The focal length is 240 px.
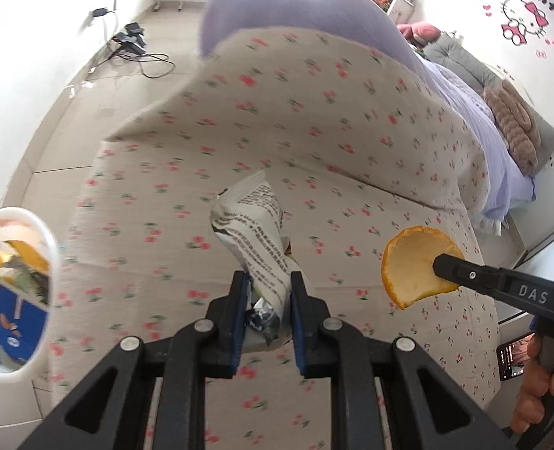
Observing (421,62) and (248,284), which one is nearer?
(248,284)

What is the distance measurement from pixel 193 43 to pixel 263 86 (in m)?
1.47

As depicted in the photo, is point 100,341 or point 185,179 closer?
point 100,341

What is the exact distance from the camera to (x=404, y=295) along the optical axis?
0.469ft

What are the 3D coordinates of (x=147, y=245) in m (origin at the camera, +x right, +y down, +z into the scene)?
(-0.105, 0.017, 0.179)

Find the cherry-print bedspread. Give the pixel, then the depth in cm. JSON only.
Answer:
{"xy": [317, 136], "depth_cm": 24.1}

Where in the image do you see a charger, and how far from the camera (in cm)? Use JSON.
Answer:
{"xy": [131, 45], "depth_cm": 82.6}

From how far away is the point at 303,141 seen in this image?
251 mm

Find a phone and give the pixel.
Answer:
[512, 361]

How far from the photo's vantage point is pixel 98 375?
0.04 meters

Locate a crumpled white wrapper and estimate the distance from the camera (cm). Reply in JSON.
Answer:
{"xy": [252, 229], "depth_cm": 10.9}

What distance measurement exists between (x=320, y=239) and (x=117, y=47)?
1.44 metres

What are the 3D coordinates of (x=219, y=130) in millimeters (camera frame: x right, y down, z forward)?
(-59, -99, 236)

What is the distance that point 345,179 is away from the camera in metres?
0.29

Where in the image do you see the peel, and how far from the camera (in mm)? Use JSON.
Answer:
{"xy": [412, 266], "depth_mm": 160}

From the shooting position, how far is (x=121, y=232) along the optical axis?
0.573 feet

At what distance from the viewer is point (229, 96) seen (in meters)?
0.20

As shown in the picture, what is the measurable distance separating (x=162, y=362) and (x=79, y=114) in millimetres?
992

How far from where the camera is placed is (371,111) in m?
0.21

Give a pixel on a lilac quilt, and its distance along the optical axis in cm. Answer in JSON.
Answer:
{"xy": [297, 14], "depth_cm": 16.9}

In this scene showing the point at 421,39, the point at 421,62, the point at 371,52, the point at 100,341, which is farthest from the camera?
the point at 421,39

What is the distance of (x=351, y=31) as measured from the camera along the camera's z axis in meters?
0.17

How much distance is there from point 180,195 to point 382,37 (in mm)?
266
